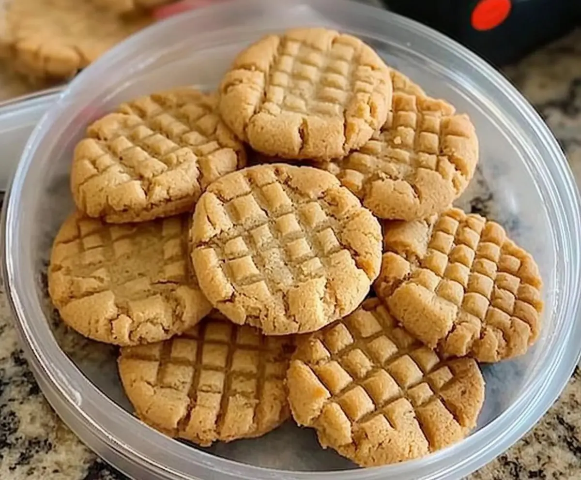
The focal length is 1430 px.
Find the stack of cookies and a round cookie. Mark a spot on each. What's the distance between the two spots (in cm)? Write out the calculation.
Stack of cookies: pixel (296, 255), depth ≈ 46.8 cm
Round cookie: pixel (381, 390), depth ≈ 45.8 cm
Offset in the image plane ≈ 5.1 cm
Depth offset = 46.8 − 45.8 = 1.0 cm
Straight-line distance = √(offset in the image plane² + depth offset²) = √(5.1² + 1.0²) = 5.2 cm
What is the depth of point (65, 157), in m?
0.527
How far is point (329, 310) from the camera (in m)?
0.457
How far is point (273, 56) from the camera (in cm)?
52.3
